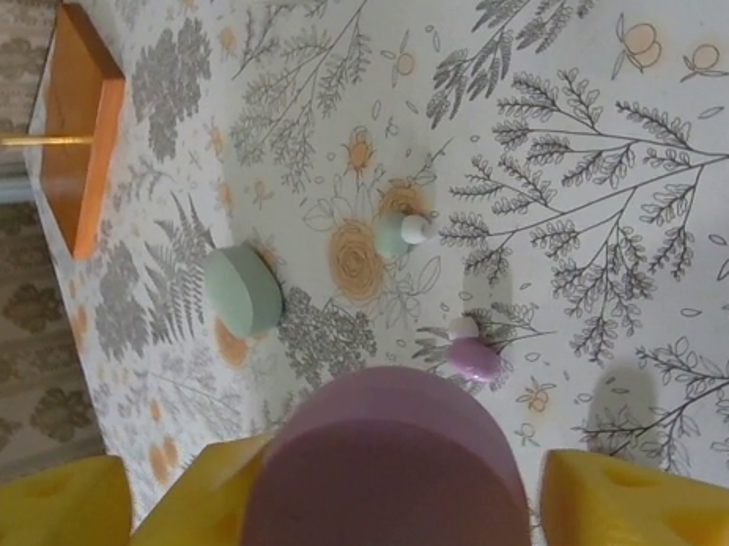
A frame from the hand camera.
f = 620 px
Quick one: depth of point (479, 335)?
(1) 41.3 cm
(2) 25.8 cm
(2)
Report the depth value at point (296, 480).
(1) 5.2 cm
(2) 8.2 cm
(2)
need distance point (351, 134) to point (21, 16)
(1) 29.3 cm
(2) 48.2 cm
(2)
Which is nearer to us in this shot, point (21, 16) or point (351, 134)?
(1) point (21, 16)
(2) point (351, 134)
(2)
Identify the one closer to the camera: point (70, 225) or point (392, 99).
(1) point (70, 225)
(2) point (392, 99)
(2)
